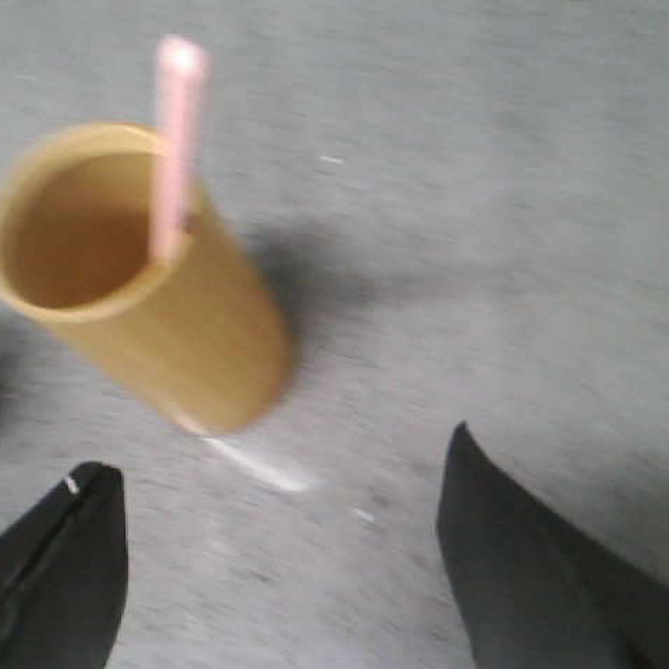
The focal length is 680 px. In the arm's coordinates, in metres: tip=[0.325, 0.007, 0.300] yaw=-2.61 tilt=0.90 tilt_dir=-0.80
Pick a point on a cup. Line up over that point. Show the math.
Cup: at (187, 331)
Going straight down, the gripper lands at: (417, 617)
Error right in the picture: about -0.063 m
Error up in the picture: about 0.093 m
Picture right, in the arm's axes = (cos(yaw), sin(yaw)) = (cos(-2.61), sin(-2.61)) = (-0.862, -0.507)
Picture up, in the arm's axes = (-sin(yaw), cos(yaw)) = (0.507, -0.862)
Move = error right * picture right + error up * picture up = -0.063 * (-0.862, -0.507) + 0.093 * (0.507, -0.862) = (0.101, -0.048) m
New position = tip + move = (0.325, 0.007) + (0.101, -0.048) = (0.426, -0.041) m
Distance to move = sqrt(0.101^2 + (-0.048)^2) = 0.112 m
Already lined up (within 0.02 m)? 0.112 >= 0.02, so no
